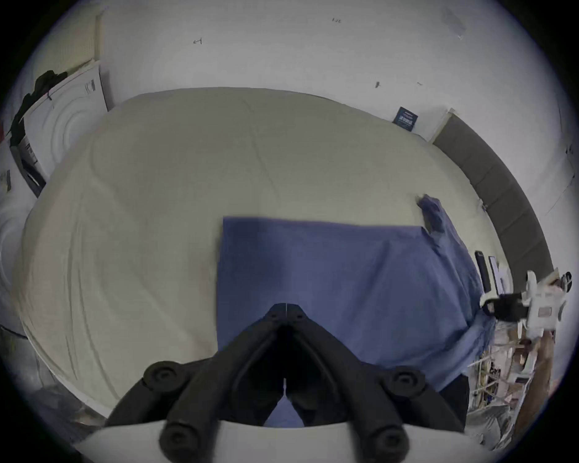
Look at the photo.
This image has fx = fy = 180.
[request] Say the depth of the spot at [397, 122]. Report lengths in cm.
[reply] roughly 87.3 cm
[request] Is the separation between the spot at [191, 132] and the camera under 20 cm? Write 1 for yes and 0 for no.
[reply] 0
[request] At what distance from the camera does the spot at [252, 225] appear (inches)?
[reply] roughly 9.8 in
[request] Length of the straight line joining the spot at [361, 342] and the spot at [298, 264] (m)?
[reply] roughly 0.146 m
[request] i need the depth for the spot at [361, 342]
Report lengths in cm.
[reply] roughly 19.9 cm
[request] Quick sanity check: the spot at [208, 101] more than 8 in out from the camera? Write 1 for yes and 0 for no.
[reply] 1
